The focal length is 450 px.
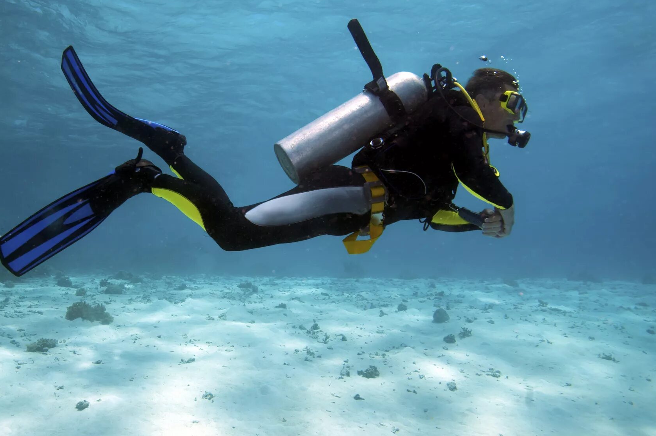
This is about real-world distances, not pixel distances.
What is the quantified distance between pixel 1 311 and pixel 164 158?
30.9 feet

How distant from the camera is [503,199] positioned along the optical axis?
4126 mm

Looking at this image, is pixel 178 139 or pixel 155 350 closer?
pixel 178 139

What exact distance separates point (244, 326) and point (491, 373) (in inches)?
198

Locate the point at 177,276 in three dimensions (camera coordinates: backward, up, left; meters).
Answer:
(-22.81, -3.10, 8.23)

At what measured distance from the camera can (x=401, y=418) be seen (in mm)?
6582

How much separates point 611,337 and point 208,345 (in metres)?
10.4

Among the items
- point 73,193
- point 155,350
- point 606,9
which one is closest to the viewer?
point 73,193

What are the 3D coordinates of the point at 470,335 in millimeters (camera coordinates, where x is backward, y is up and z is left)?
(-11470, -2785, -3151)

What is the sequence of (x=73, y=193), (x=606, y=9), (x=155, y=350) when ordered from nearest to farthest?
(x=73, y=193)
(x=155, y=350)
(x=606, y=9)

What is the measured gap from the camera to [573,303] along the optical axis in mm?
19182

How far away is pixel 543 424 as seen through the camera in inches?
278

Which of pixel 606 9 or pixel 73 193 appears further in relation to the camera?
pixel 606 9

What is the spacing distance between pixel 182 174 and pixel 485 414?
19.2 feet

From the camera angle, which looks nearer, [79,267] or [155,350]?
[155,350]

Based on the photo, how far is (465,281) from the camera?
26.6 meters

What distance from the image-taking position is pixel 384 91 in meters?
3.74

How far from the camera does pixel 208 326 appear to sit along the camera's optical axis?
389 inches

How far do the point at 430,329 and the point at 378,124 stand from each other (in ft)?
30.2

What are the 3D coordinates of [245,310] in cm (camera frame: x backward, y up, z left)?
(-1221, -257, 243)

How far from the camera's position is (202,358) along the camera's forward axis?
25.4 ft

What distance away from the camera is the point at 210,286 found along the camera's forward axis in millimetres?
17715

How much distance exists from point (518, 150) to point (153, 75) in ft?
154
